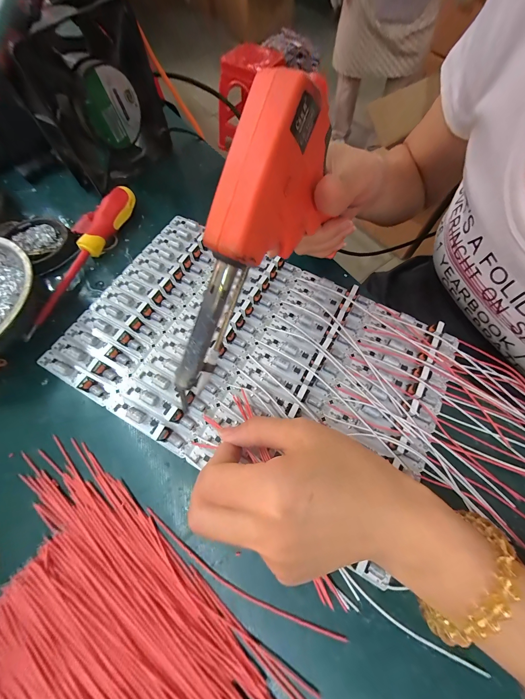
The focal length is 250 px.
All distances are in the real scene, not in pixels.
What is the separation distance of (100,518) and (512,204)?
14.19 inches

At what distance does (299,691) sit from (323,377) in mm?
180

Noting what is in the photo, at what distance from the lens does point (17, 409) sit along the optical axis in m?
0.200

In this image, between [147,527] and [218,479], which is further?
[147,527]

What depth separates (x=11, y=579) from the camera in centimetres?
15.4

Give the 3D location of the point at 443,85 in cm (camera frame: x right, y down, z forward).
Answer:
(16.7, -24.3, 23.4)

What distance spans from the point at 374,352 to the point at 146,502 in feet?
0.676

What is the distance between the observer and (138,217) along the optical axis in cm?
28.2

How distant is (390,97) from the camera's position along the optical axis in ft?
3.179

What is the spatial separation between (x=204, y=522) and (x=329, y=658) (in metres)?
0.112

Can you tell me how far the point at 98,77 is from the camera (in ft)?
0.748

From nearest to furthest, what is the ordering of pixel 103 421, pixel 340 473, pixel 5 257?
pixel 340 473
pixel 103 421
pixel 5 257

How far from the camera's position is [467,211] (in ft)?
0.744

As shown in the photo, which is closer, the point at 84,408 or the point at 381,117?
the point at 84,408

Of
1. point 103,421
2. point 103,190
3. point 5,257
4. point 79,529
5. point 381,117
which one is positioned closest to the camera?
point 79,529

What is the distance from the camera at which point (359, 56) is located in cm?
97.9

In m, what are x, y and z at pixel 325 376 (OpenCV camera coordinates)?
(0.052, 0.022, 0.207)

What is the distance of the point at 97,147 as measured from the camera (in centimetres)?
27.6

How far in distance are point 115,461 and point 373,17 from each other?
4.913ft

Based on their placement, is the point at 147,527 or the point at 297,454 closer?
the point at 297,454

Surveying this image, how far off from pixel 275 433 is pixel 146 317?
15.4 cm

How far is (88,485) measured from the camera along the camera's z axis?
0.583 feet

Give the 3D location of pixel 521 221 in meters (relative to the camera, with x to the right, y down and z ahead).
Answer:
(0.185, -0.092, 0.181)
